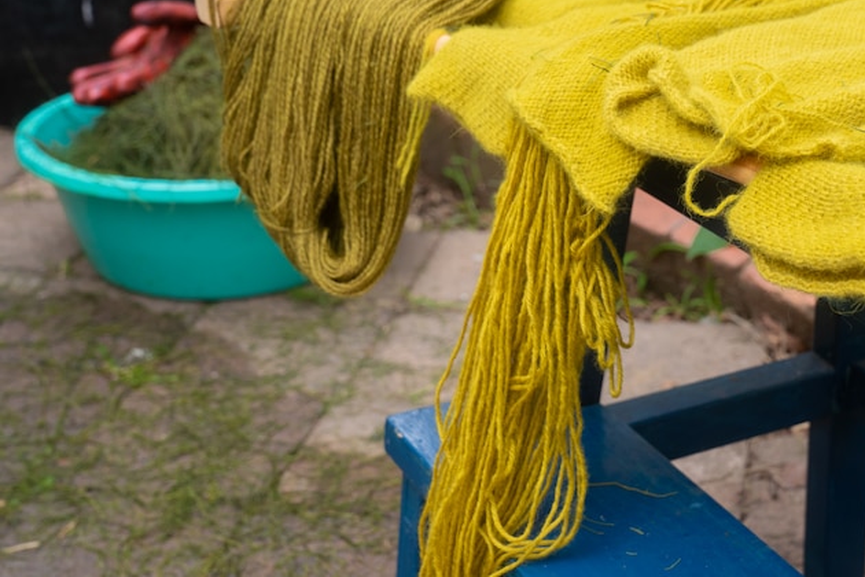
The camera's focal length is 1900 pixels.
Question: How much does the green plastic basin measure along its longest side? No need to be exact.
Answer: Roughly 0.4 m

